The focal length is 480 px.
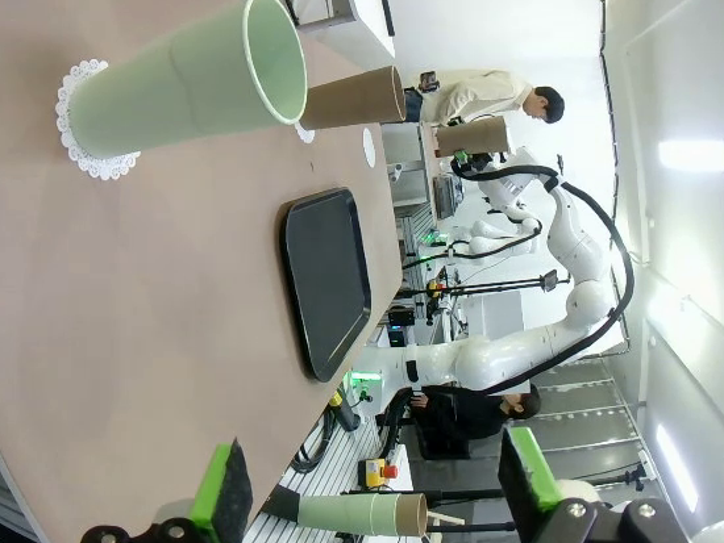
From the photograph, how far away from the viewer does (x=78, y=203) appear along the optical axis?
299 millimetres

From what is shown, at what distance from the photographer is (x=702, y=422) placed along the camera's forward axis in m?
2.686

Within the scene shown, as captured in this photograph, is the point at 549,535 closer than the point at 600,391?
Yes

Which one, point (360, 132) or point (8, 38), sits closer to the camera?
point (8, 38)

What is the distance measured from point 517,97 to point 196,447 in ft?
8.893

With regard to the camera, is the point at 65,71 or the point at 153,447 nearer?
the point at 65,71

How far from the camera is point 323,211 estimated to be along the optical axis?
772 millimetres

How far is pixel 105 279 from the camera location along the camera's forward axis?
1.056 feet

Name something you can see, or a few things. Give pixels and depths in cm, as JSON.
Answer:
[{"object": "mint cup", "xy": [188, 86], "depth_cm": 25.0}]

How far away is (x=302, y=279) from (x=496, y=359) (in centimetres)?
63.9

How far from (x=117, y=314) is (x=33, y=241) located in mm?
94

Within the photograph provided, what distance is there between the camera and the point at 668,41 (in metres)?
2.453

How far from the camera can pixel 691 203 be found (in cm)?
265.7

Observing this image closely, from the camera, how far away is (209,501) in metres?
0.100

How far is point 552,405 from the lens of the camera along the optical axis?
4608 millimetres

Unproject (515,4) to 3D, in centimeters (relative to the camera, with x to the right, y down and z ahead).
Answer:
(101.3, -180.4, 274.7)

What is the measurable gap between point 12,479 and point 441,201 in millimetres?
2558

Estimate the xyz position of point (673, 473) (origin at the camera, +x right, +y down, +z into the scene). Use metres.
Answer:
(2.502, 1.640, 3.025)
